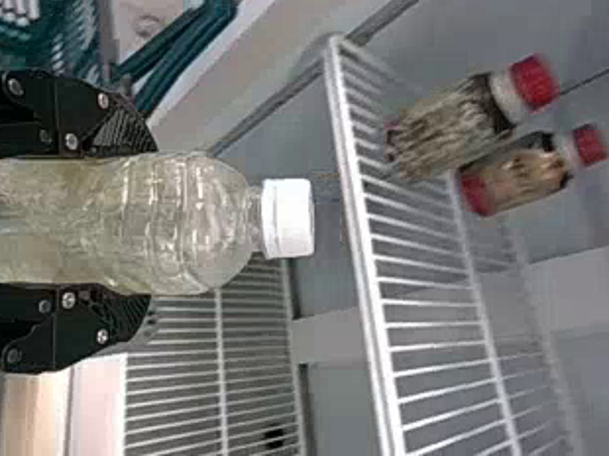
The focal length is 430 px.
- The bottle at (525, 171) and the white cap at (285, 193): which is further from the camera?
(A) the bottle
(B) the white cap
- (A)
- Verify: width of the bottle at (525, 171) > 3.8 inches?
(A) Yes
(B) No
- (B)
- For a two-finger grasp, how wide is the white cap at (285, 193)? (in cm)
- 1.9 centimetres
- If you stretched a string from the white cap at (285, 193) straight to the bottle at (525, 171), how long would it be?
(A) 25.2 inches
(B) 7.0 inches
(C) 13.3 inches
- (C)
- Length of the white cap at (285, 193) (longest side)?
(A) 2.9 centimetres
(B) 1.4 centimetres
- (A)
